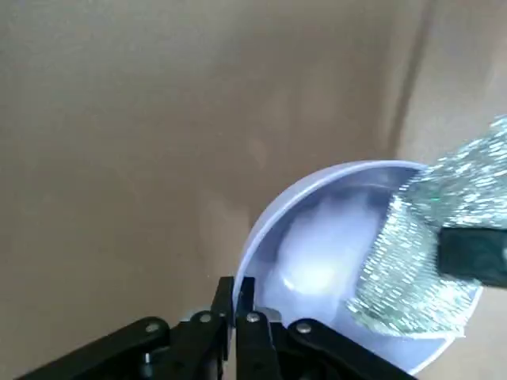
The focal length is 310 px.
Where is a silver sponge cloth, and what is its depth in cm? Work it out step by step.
Pixel: (402, 300)
Endpoints: (398, 335), (478, 139)
Size in pixels = sqrt((478 - 398)^2 + (335 - 139)^2) = 212 px
Physical size: about 9.5 cm
Distance = focal length * physical size / size in pixels = 310 * 9.5 / 212 = 13.9 cm
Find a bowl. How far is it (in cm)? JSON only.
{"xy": [306, 245], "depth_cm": 16.6}
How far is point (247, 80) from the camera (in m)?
0.175
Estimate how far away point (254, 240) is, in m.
0.127
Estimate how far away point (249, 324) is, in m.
0.104
